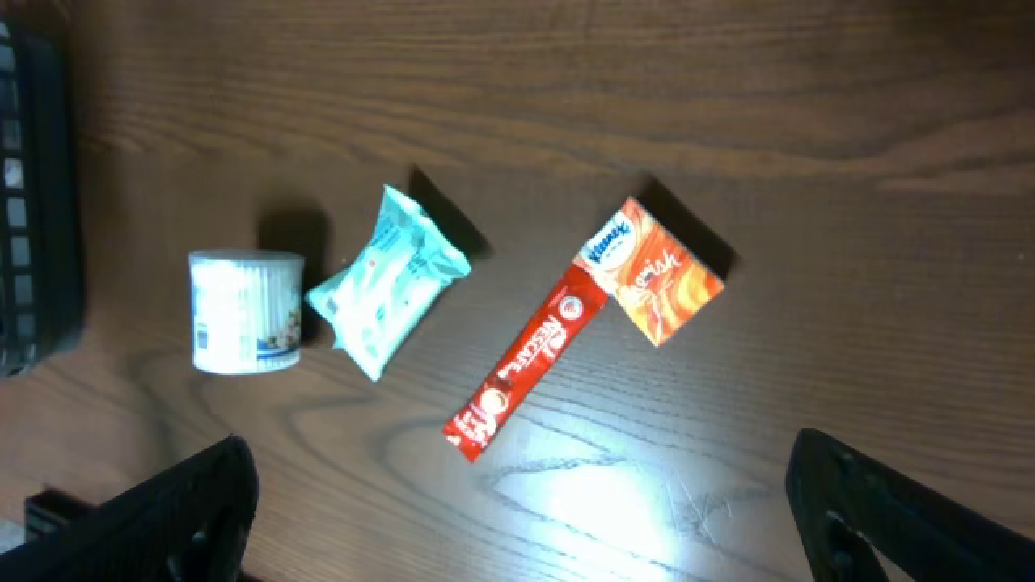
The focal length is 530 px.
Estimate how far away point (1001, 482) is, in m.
0.267
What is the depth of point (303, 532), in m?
0.450
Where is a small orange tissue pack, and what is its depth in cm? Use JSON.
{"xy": [641, 265], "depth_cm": 29.4}
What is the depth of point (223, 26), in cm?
44.3
